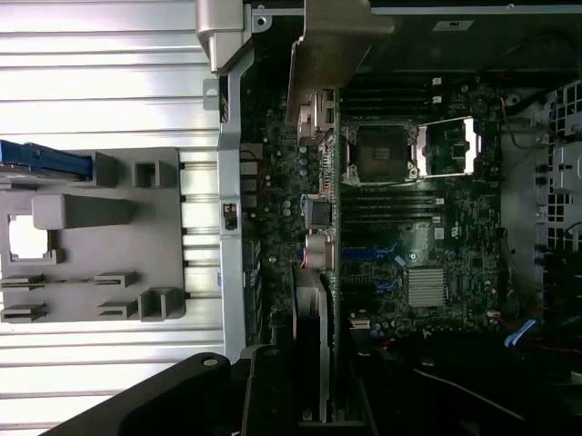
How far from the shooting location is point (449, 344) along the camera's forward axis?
398 mm

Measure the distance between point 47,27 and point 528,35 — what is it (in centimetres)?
52.1

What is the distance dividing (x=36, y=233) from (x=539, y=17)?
540mm

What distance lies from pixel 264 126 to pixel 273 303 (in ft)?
0.68

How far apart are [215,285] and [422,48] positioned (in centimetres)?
34.6

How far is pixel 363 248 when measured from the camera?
0.42 m

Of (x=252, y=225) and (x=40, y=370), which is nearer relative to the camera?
(x=252, y=225)

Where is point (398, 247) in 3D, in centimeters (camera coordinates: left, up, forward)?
(-12.8, -2.9, 42.2)

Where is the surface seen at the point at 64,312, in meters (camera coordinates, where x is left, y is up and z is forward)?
(0.275, -0.109, 0.431)

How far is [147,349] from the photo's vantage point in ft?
1.45

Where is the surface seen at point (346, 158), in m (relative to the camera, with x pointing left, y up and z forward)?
(-0.065, 0.074, 0.414)

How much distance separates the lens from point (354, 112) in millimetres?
413

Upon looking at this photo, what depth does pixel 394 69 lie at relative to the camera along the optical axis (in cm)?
40.3

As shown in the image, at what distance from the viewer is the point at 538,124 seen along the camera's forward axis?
0.43 metres

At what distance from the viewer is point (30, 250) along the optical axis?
1.357 feet

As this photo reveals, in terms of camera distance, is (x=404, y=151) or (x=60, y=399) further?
(x=60, y=399)

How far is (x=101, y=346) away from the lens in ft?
1.45

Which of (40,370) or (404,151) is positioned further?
(40,370)

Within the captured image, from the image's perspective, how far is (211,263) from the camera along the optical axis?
43.9cm

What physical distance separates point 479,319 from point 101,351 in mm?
466

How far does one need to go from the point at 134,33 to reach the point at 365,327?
0.44 meters
